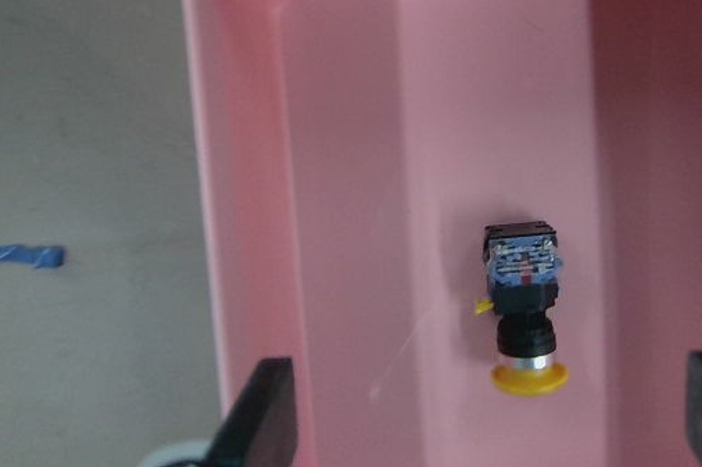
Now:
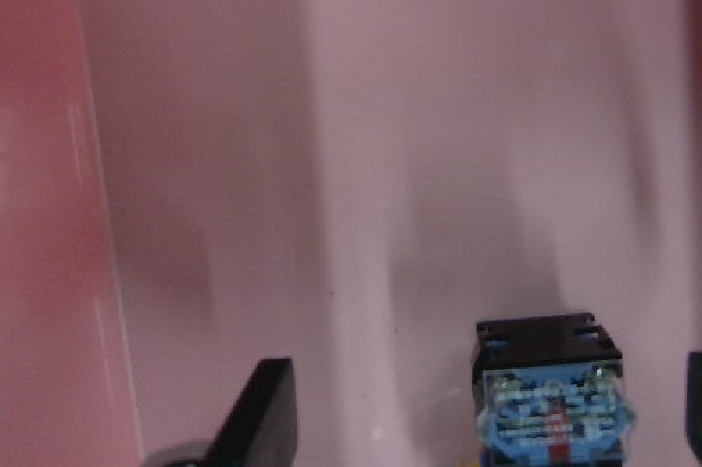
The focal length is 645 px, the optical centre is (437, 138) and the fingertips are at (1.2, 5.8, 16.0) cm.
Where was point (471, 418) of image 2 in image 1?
[482, 271]
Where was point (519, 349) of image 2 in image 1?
[507, 232]
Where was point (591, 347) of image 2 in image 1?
[542, 230]
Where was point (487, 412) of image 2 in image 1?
[491, 260]
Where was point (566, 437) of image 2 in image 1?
[529, 272]
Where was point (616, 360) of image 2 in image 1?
[554, 235]
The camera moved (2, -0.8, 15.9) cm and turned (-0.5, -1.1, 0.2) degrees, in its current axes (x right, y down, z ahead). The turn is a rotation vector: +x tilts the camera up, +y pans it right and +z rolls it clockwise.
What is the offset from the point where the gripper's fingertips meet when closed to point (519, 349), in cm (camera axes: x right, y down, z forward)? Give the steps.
Same point in image 1: (507, 232)
Lens distortion: small
Corrected for the turn = (507, 232) rotated by (0.5, 1.1, -0.2) degrees = (520, 226)
Parallax in y = 226 - 349 = -123 px
Pixels from centre = 226 - 138 = 88 px
Depth = (focal length * move down - pixels from centre * move ahead) / parallax = (645 * (-0.8) - 88 * 15.9) / (-123) = (-516 - 1399.2) / (-123) = -1915.2 / (-123) = 15.6 cm
Right of the camera = (x - centre x) * depth / focal length = (519 - 437) * 15.6 / 645 = 2.0 cm
Down from the camera = (y - centre y) * depth / focal length = (349 - 138) * 15.6 / 645 = 5.1 cm
Offset = (right, down, depth) - fingertips = (2.0, 5.1, 15.6) - (1.2, 5.8, 16.0) = (0.8, -0.7, -0.4) cm
Between the fingers? yes
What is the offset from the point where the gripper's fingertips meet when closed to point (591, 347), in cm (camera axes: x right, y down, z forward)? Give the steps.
Same point in image 1: (542, 230)
Lens distortion: small
Corrected for the turn = (542, 230) rotated by (0.5, 1.1, -0.2) degrees = (555, 224)
Parallax in y = 224 - 347 = -123 px
Pixels from centre = 224 - 138 = 86 px
Depth = (focal length * move down - pixels from centre * move ahead) / parallax = (645 * (-0.8) - 86 * 15.9) / (-123) = (-516 - 1367.4) / (-123) = -1883.4 / (-123) = 15.3 cm
Right of the camera = (x - centre x) * depth / focal length = (591 - 437) * 15.3 / 645 = 3.7 cm
Down from the camera = (y - centre y) * depth / focal length = (347 - 138) * 15.3 / 645 = 5.0 cm
Offset = (right, down, depth) - fingertips = (3.7, 5.0, 15.3) - (1.2, 5.8, 16.0) = (2.5, -0.8, -0.7) cm
Between the fingers? maybe
